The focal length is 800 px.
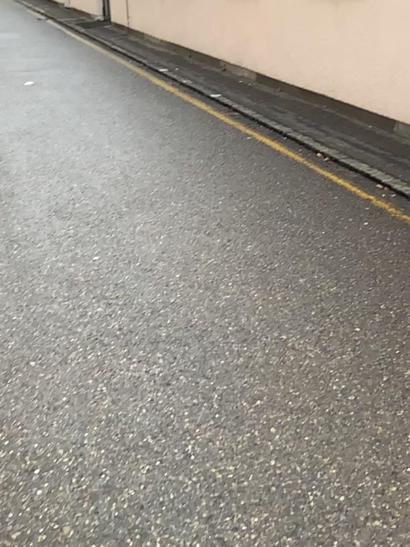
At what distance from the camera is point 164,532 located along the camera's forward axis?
227 cm

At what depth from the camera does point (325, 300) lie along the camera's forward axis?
148 inches

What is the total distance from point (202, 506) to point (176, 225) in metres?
2.52

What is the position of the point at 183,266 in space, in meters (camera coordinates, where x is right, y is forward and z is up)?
(-0.11, 4.14, 0.04)

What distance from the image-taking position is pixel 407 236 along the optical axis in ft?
15.0

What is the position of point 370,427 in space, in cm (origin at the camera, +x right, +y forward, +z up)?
(56, 277, -52)

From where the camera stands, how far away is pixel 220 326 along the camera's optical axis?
351cm

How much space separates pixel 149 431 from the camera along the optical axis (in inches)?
108

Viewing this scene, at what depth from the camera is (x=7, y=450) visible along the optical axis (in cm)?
262

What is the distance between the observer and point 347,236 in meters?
4.56

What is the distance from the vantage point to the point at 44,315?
3.58 m

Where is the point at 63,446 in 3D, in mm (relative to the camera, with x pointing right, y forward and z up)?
(-463, 2651, -562)

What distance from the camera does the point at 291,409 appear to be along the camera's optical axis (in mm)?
2881
